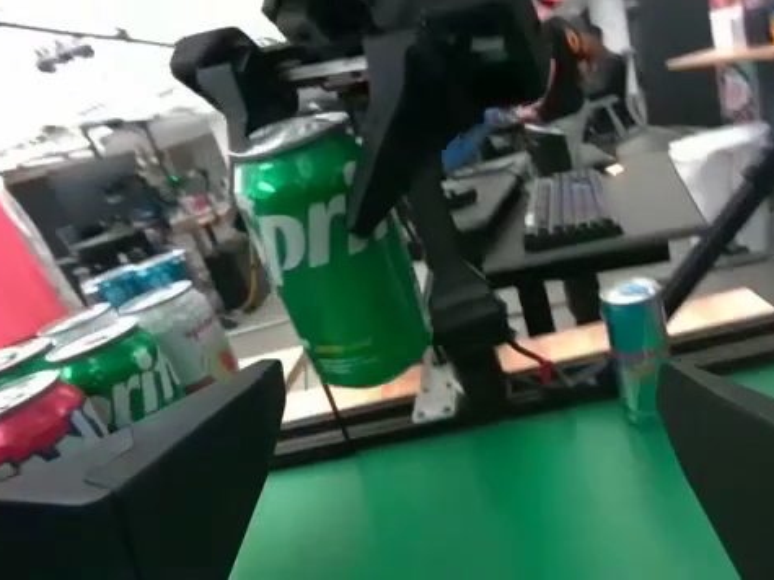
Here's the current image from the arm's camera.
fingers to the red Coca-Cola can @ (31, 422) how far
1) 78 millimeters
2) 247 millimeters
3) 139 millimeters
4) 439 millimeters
2) 247 millimeters
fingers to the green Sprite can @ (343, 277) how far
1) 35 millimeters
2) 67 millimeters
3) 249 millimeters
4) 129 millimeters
4) 129 millimeters
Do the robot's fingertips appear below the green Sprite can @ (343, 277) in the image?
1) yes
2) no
1) yes
